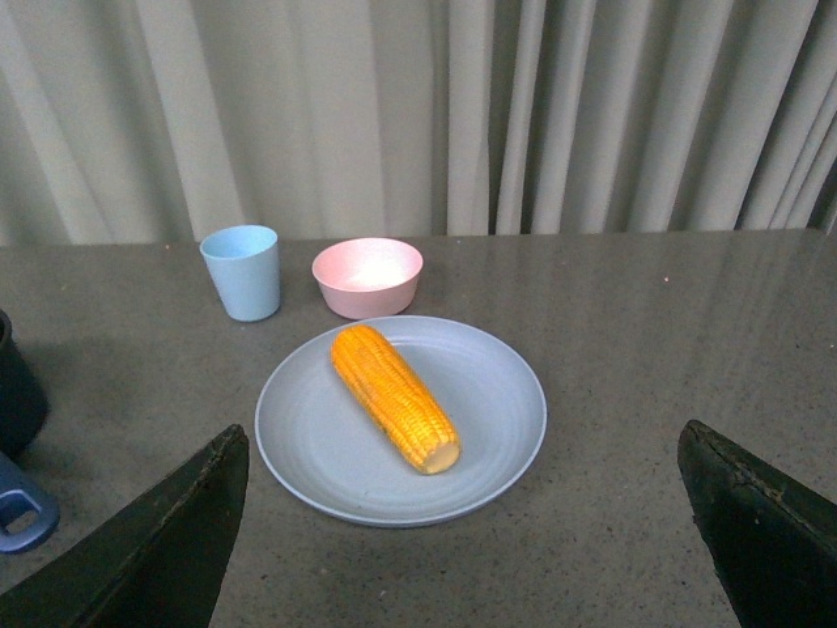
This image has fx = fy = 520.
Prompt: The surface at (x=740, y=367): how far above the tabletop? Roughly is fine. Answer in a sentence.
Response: It's 0 centimeters up.

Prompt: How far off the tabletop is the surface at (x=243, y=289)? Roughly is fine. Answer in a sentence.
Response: It's 4 centimeters up.

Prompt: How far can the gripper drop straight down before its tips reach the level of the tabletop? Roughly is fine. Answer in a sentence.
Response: I'd estimate 23 centimeters.

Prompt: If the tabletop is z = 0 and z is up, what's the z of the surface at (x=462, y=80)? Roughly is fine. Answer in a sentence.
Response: Its height is 20 centimeters.

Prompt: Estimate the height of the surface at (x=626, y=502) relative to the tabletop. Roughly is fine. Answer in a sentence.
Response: It's 0 centimeters up.

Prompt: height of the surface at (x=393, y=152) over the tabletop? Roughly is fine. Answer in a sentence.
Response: Its height is 12 centimeters.

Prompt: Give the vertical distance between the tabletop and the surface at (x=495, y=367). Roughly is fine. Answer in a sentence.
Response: It's 2 centimeters up.

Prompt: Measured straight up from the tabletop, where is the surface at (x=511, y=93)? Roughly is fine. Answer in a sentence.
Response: It's 19 centimeters up.

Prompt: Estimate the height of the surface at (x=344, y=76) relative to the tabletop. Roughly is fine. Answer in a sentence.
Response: Its height is 21 centimeters.

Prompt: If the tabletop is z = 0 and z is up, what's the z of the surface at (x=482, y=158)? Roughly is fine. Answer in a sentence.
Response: Its height is 11 centimeters.

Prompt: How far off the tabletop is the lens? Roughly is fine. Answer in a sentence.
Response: The camera is at 31 centimeters.

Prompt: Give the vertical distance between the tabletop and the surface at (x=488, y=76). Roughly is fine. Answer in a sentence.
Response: Its height is 21 centimeters.

